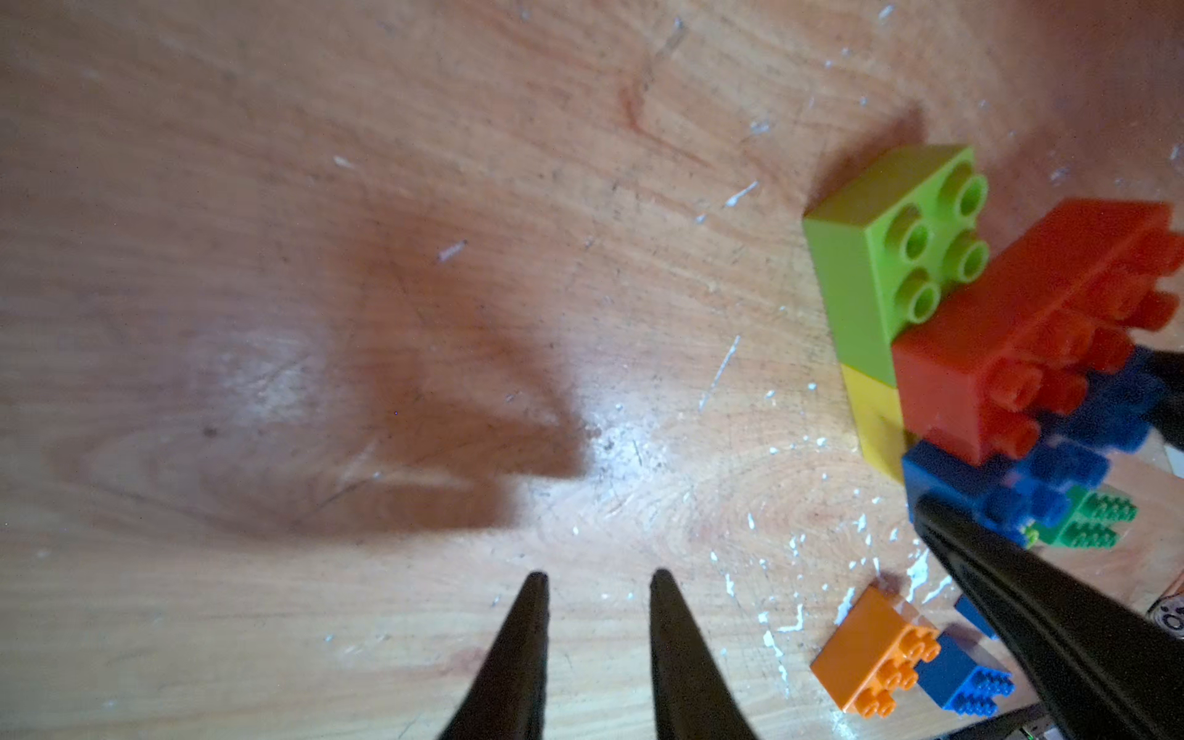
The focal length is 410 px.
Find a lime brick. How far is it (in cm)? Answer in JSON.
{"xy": [898, 248], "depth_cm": 9.6}
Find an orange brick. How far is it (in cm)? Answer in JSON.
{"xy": [865, 664], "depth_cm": 18.0}
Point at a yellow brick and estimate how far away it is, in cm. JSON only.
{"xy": [885, 440], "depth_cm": 13.8}
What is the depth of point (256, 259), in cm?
7.0
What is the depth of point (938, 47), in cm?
10.4
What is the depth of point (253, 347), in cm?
7.5
